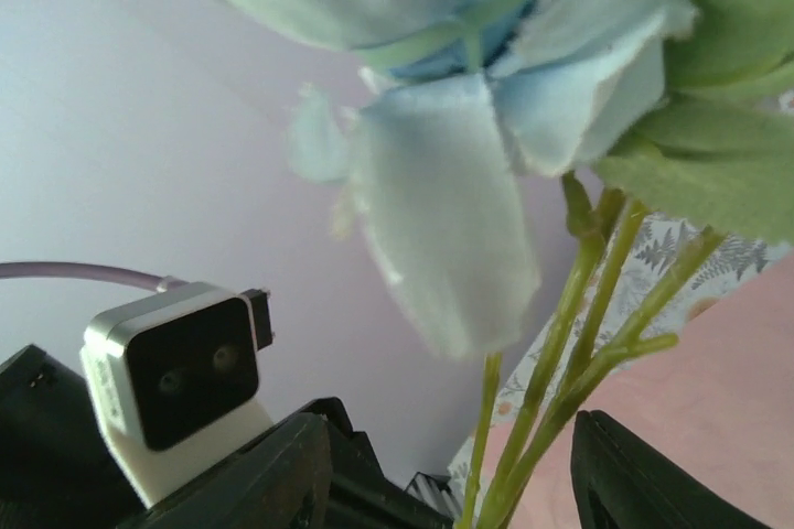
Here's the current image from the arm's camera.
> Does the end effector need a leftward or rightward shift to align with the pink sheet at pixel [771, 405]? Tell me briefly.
The pink sheet at pixel [771, 405]? right.
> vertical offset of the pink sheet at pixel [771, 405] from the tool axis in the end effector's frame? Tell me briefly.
Shift 0.189 m down.
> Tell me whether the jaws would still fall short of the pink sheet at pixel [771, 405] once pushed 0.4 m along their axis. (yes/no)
no
